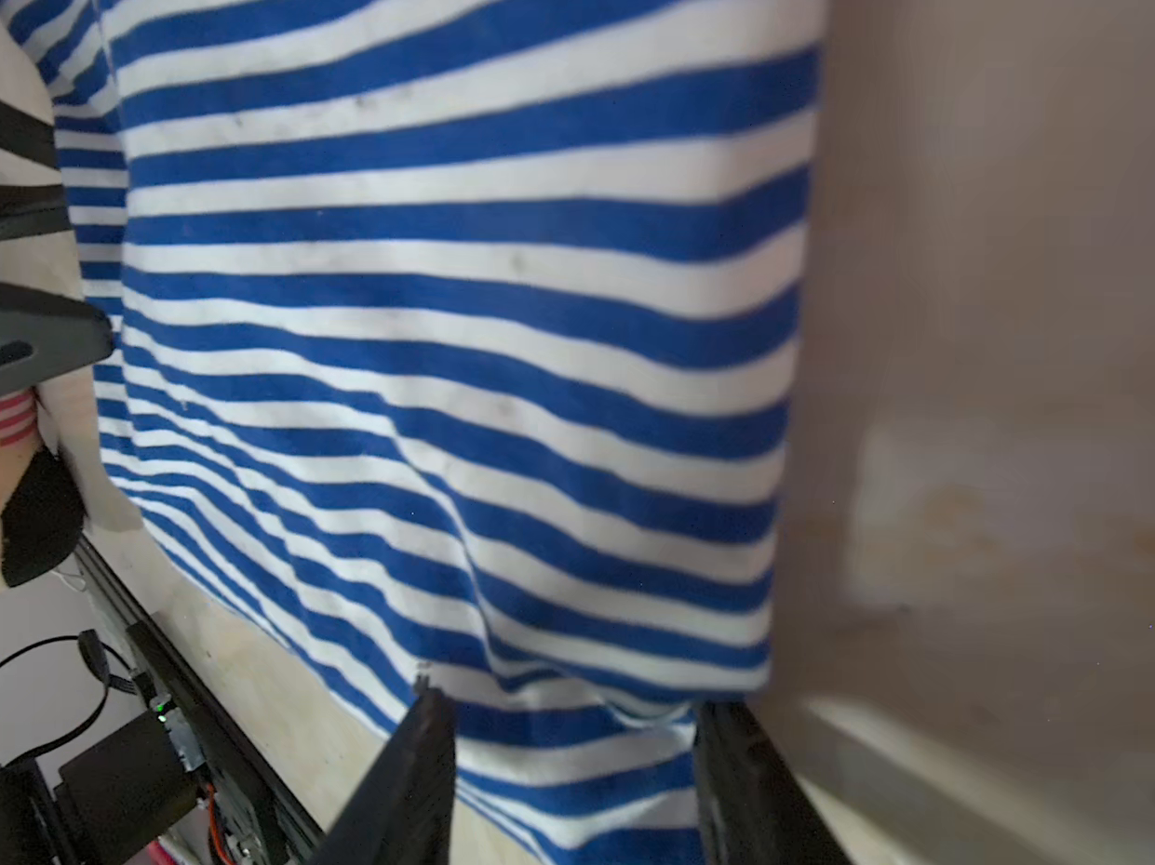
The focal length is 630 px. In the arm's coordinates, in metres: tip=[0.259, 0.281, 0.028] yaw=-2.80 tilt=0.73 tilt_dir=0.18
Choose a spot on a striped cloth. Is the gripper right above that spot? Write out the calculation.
Striped cloth: pixel (426, 71)
Spot straight below the gripper: (583, 699)
Gap right in the picture ≈ -0.015 m
Gap up in the picture ≈ 0.084 m
Picture right, in the arm's axes = (cos(yaw), sin(yaw)) = (cos(-2.80), sin(-2.80)) = (-0.942, -0.335)
Picture up, in the arm's axes = (-sin(yaw), cos(yaw)) = (0.335, -0.942)
Move = gap right × picture right + gap up × picture up = -0.015 × (-0.942, -0.335) + 0.084 × (0.335, -0.942) = (0.042, -0.074) m
New position = tip + move = (0.259, 0.281) + (0.042, -0.074) = (0.301, 0.207) m
Length of the move = √(0.042² + (-0.074)²) = 0.085 m
Lined up (within 0.02 m)? 0.085 ≥ 0.02, so no
